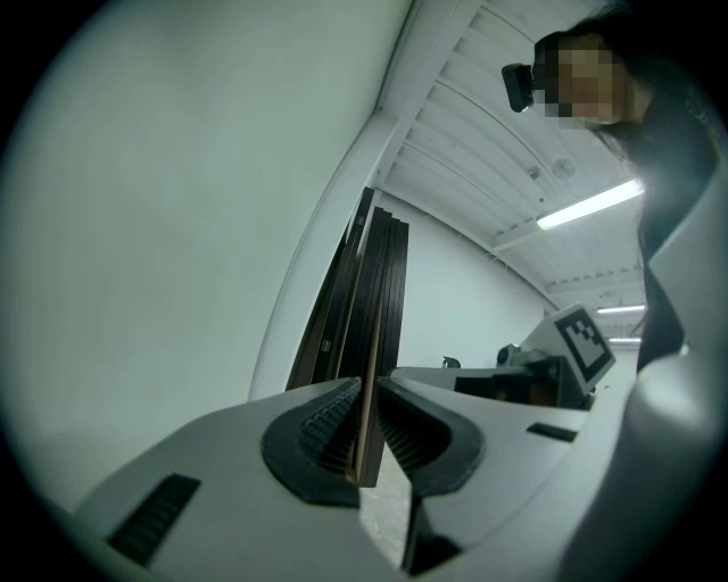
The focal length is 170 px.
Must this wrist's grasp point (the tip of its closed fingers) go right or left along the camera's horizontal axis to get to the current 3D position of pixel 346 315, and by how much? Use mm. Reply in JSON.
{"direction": "left", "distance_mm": 113}

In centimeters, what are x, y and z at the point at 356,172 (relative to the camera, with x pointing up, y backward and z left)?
(68.0, -85.4, 5.5)

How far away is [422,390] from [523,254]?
3.27 meters

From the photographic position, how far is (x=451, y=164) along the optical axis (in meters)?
1.46

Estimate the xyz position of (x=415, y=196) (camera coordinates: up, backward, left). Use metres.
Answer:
(1.254, -2.020, -0.645)

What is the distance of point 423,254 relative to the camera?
6.737 ft

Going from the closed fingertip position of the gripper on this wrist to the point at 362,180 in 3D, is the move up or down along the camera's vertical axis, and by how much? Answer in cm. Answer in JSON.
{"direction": "up", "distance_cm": 67.8}

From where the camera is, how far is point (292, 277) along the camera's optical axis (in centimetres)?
72.0

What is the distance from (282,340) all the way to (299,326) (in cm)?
9.6

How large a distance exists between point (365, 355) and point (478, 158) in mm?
2046

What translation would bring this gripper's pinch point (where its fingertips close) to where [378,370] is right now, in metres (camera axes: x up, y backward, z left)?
(-0.394, -0.818, -0.060)

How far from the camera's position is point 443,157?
1424 millimetres

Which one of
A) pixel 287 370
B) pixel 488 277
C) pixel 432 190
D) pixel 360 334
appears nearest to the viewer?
pixel 287 370

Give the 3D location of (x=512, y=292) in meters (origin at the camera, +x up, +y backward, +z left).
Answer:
(-0.013, -2.467, -2.555)

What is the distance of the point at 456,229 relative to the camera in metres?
2.17

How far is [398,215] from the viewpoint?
2.05m

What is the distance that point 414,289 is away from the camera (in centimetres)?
194.2

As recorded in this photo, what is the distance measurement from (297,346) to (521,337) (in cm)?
356.2

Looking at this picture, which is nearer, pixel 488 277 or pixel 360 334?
pixel 360 334

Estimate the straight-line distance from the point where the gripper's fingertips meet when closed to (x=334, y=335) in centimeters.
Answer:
72.2

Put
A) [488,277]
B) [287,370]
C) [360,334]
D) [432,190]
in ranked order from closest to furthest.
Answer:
[287,370] → [360,334] → [432,190] → [488,277]

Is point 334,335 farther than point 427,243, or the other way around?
point 427,243

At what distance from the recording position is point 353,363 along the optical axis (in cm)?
89.5

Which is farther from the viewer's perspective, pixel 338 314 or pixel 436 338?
pixel 436 338

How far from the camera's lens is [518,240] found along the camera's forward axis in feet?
5.89

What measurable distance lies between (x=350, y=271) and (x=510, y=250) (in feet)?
9.00

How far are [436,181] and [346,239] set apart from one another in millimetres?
1661
